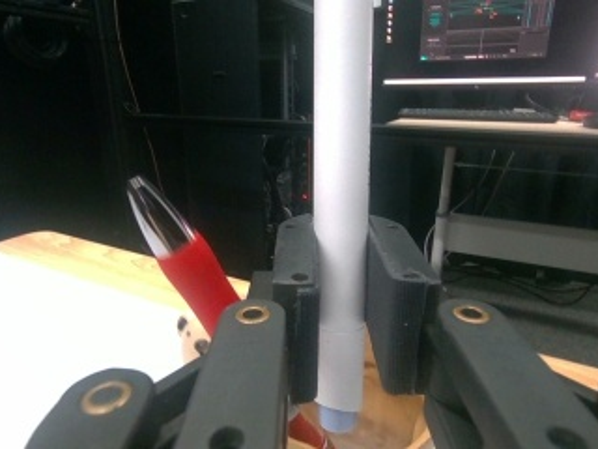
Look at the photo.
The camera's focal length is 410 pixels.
**Question:** What's the distance from my viewpoint to the upright white plastic pen @ (341, 188)? I need it in cm. Roughly is fine. Just the number.
**Answer:** 8

**Question:** depth check: pixel (124, 51) vs pixel (273, 358), which is farther
**Answer:** pixel (124, 51)

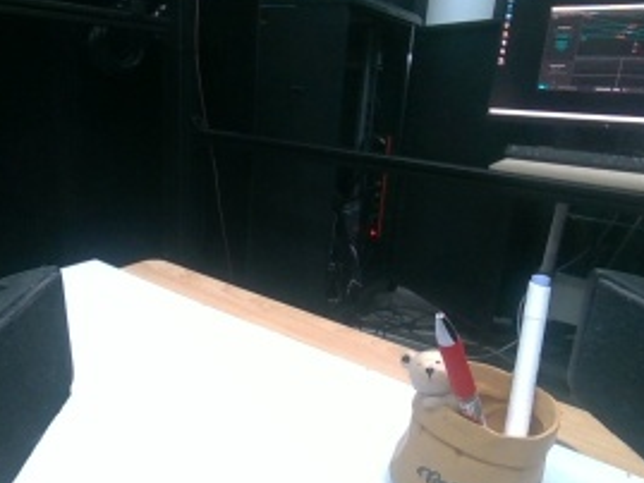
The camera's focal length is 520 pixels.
**Question:** What's the distance from my viewpoint to the white pen @ (527, 352)? I need it in cm. Roughly is fine. Just the number.
**Answer:** 31

**Question:** depth check: pixel (640, 245) vs the holder @ (468, 467), which is farther
**Answer:** pixel (640, 245)

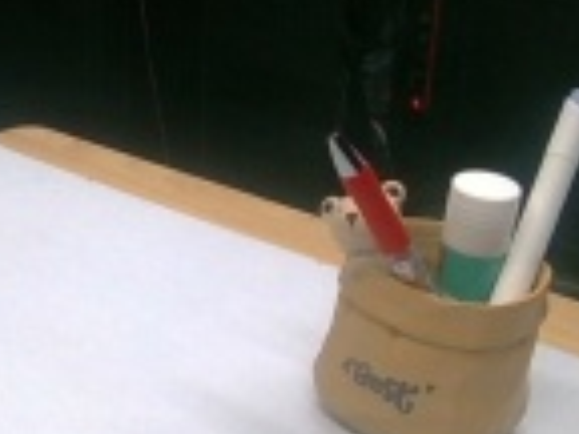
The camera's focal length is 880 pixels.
**Question:** What's the distance from my viewpoint to the white marker @ (548, 198)? I need it in cm. Roughly is fine. Just the number.
**Answer:** 36

**Question:** depth check: the red pen @ (371, 202) vs pixel (74, 90), which is farther
**Answer:** pixel (74, 90)

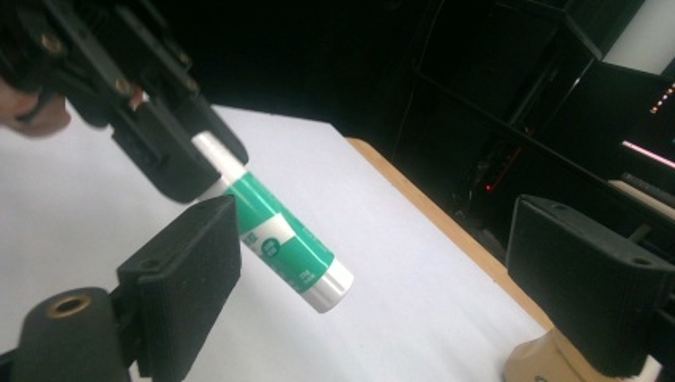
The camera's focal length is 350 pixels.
**Question:** What's the distance from my viewpoint to the stick @ (279, 237)? I need it in cm. Roughly is fine. Just the number.
**Answer:** 15

**Question:** depth check: pixel (594, 96) vs pixel (548, 237), which is farther
**Answer:** pixel (594, 96)

